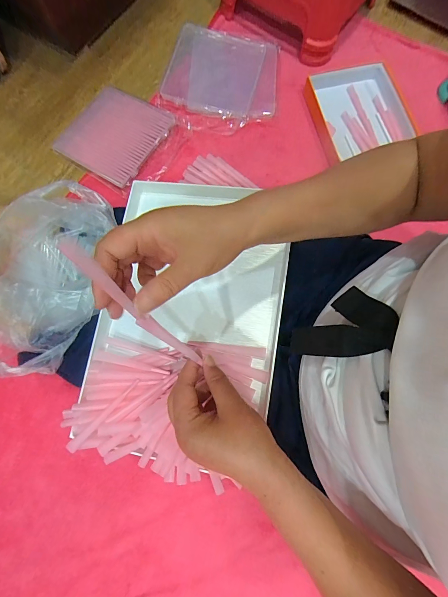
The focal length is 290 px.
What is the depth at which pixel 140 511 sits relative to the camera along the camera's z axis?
49.6cm

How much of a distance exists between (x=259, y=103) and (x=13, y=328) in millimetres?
659

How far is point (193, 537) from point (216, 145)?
2.516ft

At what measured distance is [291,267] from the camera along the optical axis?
0.40 metres

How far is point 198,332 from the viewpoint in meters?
0.41

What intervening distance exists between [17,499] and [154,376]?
37.4 cm

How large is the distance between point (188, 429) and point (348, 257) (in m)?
0.30

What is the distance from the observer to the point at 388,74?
0.67 m

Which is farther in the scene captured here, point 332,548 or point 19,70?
point 19,70

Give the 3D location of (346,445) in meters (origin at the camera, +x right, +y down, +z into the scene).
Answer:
(0.122, 0.147, 0.286)

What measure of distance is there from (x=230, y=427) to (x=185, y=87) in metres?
0.72

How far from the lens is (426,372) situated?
185 millimetres

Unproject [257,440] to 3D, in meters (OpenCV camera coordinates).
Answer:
(0.028, 0.120, 0.242)

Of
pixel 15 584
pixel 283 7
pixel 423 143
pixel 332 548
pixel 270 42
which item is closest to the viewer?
pixel 332 548

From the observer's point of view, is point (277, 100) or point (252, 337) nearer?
point (252, 337)

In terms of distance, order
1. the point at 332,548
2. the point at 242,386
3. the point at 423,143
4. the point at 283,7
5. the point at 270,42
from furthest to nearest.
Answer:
the point at 270,42
the point at 283,7
the point at 242,386
the point at 423,143
the point at 332,548

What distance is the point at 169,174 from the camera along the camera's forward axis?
2.028ft

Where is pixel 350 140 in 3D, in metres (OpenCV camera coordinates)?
(0.288, -0.362, 0.655)

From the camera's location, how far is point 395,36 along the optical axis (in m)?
0.73

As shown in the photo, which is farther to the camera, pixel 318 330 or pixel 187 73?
pixel 187 73

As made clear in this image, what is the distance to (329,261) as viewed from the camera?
1.293 feet

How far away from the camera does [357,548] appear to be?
0.23 metres

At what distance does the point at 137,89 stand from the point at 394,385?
32.10 inches
